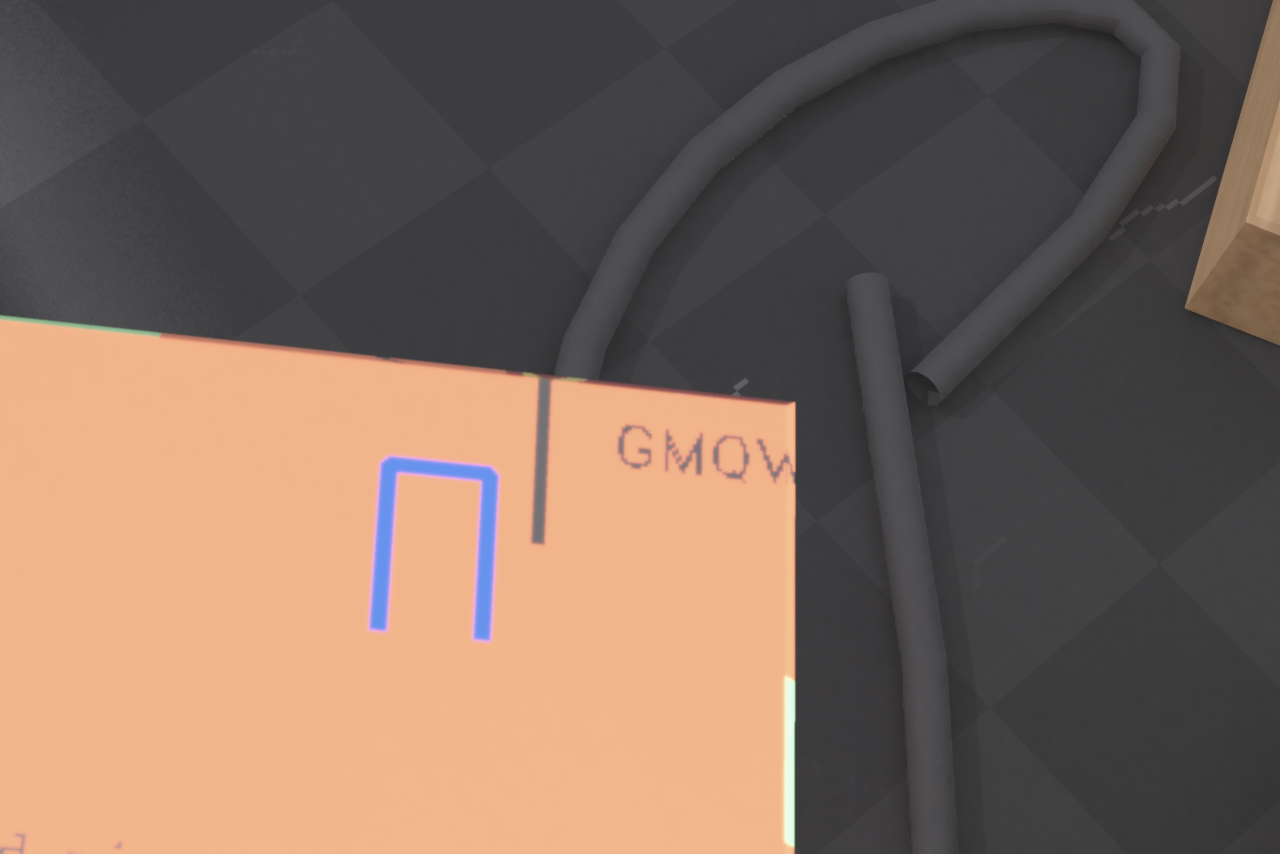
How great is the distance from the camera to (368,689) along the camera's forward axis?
208 mm

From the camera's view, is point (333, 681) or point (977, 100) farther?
point (977, 100)

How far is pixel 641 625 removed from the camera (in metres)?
0.214

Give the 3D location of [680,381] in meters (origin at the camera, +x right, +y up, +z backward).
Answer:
(0.006, 0.006, -0.433)

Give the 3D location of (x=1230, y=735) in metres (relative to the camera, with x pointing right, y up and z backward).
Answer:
(0.080, -0.042, -0.424)

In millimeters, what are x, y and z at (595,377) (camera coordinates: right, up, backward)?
(-6, 7, -425)

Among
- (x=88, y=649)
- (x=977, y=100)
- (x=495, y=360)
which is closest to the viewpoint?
(x=88, y=649)

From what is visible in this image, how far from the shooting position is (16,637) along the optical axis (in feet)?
0.673

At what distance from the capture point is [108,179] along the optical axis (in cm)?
43.1

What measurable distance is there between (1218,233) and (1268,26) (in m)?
0.044

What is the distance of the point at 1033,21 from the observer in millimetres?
468

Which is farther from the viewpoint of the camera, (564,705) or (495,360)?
(495,360)

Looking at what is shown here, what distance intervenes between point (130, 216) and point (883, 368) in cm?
10.5

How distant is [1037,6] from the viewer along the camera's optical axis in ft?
1.530

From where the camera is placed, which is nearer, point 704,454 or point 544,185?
point 704,454

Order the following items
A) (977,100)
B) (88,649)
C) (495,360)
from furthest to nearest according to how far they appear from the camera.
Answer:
(977,100) → (495,360) → (88,649)

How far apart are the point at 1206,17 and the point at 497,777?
30.0 centimetres

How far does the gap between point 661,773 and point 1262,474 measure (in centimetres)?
25.0

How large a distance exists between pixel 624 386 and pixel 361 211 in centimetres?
21.8

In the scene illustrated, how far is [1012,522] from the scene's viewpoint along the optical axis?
43.3 cm

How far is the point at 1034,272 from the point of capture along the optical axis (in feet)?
1.458

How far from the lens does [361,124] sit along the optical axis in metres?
0.442
